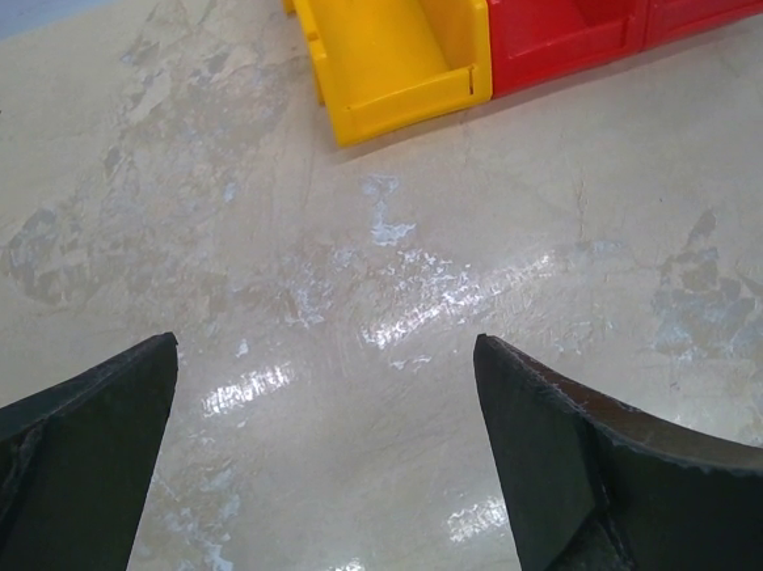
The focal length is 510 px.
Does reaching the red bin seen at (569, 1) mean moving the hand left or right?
Hmm, right.
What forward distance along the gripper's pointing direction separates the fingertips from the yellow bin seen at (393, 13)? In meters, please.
Estimated 0.357 meters.
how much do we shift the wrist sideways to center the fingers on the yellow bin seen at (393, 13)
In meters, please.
My estimate is 0.046 meters to the right.
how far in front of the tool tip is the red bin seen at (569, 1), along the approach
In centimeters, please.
36.1 centimeters from the fingertips.
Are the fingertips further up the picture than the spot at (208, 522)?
Yes.
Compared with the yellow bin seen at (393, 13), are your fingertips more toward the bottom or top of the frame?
The fingertips are closer to the bottom edge than the yellow bin seen at (393, 13).
